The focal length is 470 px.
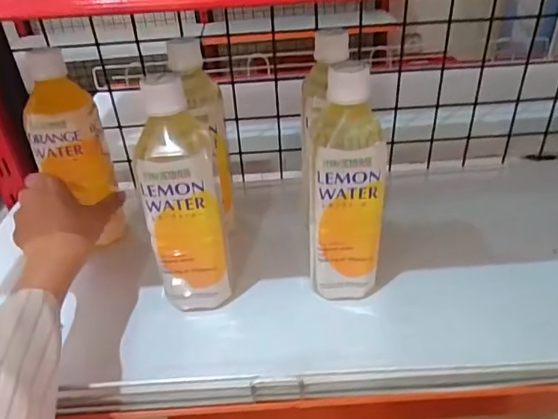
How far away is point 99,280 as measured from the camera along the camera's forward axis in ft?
1.710

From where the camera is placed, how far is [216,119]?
1.470 ft

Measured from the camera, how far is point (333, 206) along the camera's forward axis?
14.80 inches

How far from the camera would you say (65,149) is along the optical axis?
1.459 ft

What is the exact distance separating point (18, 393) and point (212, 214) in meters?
0.178

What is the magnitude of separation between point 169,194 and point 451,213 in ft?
1.499

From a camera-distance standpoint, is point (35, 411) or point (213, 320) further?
point (213, 320)

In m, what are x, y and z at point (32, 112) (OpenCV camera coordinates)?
(-0.222, -0.087, 0.426)

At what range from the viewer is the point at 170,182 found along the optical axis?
1.165 feet

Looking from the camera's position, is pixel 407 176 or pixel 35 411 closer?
pixel 35 411

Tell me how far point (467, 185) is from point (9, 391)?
1.924ft

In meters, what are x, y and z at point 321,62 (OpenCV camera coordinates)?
(0.039, -0.134, 0.434)

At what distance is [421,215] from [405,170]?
0.075m

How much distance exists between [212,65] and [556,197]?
628 millimetres

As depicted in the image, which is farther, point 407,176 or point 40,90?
point 407,176

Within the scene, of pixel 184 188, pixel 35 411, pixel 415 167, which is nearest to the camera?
pixel 35 411

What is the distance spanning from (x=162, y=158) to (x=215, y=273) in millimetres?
115

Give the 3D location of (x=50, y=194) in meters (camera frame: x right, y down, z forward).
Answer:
(-0.204, -0.013, 0.424)

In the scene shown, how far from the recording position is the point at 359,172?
35.9 cm

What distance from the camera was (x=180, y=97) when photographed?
1.136 feet

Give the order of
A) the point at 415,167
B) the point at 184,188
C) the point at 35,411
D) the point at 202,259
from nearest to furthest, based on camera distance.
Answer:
1. the point at 35,411
2. the point at 184,188
3. the point at 202,259
4. the point at 415,167

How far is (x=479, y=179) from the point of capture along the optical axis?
0.653 metres

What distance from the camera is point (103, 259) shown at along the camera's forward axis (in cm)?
52.4
